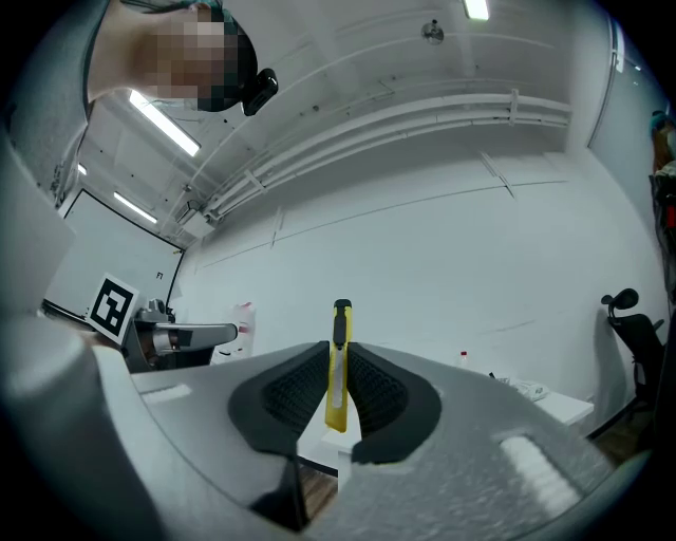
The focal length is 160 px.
1. If I drew a straight line from pixel [392, 215] to pixel [290, 155], how long would it be? Give it in m. Answer in a sentence.
Going straight from pixel [392, 215] to pixel [290, 155] covers 1.12 m.
2. Please compute the straight-line distance between pixel [458, 143] and pixel [405, 208]. Give it in m. Answer in a sentence.
Measured point to point, pixel [458, 143] and pixel [405, 208] are 1.16 m apart.
3. What distance separates pixel [290, 155] from the camera? Give it in m. Answer in a sentence.
In this image, the depth of pixel [290, 155] is roughly 1.34 m.
4. Judge whether pixel [411, 160] lies more than 0.6 m away from the camera. Yes or no?
Yes
5. Find the distance between pixel [392, 215] and the camera. Give it in m. Answer in a sentence.
Seen from the camera, pixel [392, 215] lies at a depth of 1.22 m.
